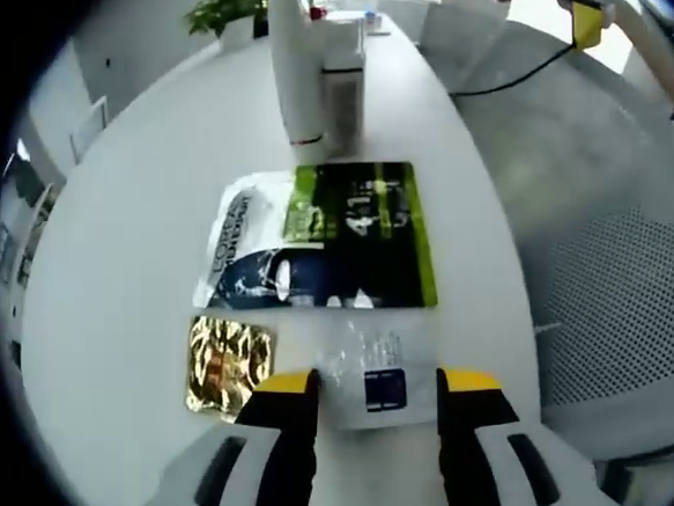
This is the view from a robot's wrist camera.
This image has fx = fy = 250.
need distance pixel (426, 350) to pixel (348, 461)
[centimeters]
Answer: 7.8 centimeters
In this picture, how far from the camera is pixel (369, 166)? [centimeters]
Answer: 18.8 centimeters
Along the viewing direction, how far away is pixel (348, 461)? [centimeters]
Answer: 9.6 centimeters
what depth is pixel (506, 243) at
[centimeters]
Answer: 14.8 centimeters
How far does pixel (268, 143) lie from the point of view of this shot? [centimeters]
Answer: 22.4 centimeters
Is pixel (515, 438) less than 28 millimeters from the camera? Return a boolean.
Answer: false
